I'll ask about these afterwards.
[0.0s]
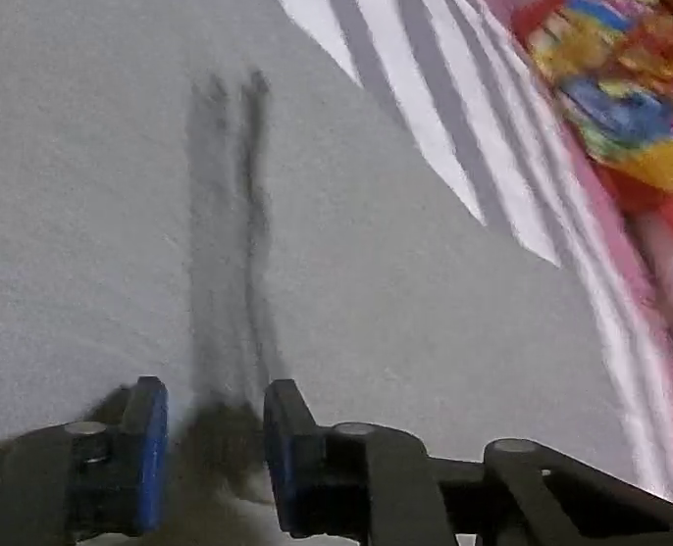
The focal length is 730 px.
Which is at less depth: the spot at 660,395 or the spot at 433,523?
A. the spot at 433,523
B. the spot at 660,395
A
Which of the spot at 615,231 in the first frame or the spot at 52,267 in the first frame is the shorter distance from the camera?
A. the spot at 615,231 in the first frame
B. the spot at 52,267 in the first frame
B
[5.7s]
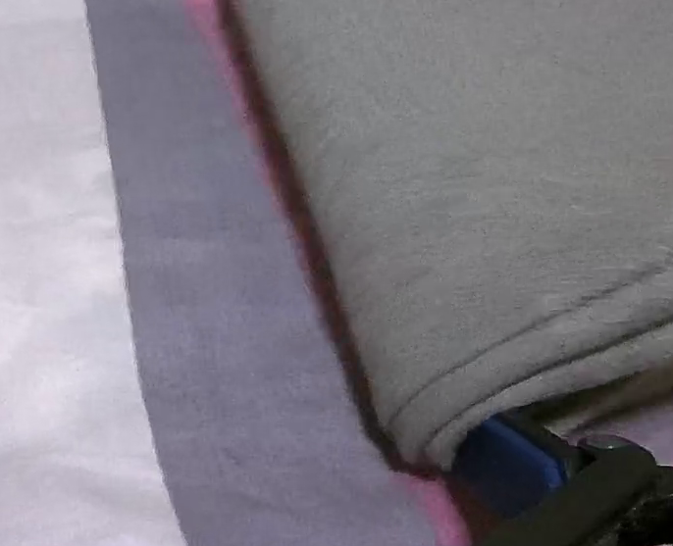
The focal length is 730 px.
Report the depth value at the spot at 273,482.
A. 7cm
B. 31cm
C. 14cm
C
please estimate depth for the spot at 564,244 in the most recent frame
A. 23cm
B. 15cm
B
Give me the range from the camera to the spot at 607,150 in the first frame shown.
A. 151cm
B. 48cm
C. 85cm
C
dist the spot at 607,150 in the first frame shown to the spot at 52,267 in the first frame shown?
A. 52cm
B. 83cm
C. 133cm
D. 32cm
B
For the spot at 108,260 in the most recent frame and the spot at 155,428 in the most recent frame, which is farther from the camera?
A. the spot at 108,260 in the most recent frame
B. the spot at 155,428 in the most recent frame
A
